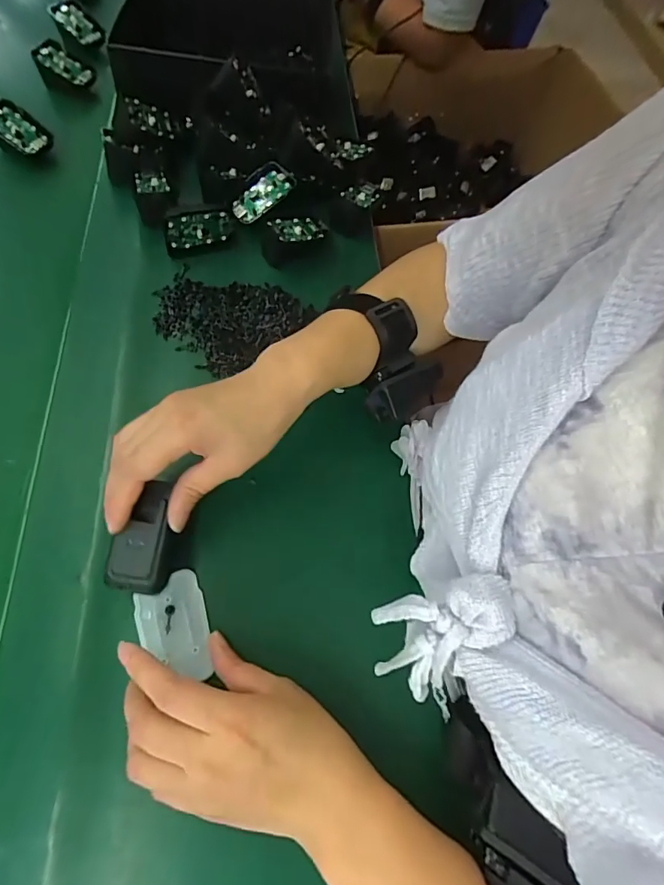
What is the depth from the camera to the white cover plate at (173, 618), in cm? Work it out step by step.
Edges: (179, 569), (201, 681)
Real size across the line of sight: about 7.6 cm
Size in the image = sqrt((201 - 179)^2 + (681 - 569)^2) = 114 px
Focal length: about 460 px
Distance = focal length * real size / size in the image = 460 * 7.6 / 114 = 30.7 cm
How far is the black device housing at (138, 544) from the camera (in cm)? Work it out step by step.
Edges: (151, 480), (136, 593)
Real size across the line of sight: about 7.2 cm
Size in the image = sqrt((151 - 136)^2 + (593 - 480)^2) = 114 px
Distance = focal length * real size / size in the image = 460 * 7.2 / 114 = 29.1 cm
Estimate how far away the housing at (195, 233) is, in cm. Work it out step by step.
Edges: (164, 237), (235, 225)
Real size across the line of sight: about 7.0 cm
Size in the image = sqrt((235 - 164)^2 + (237 - 225)^2) = 72 px
Distance = focal length * real size / size in the image = 460 * 7.0 / 72 = 44.7 cm
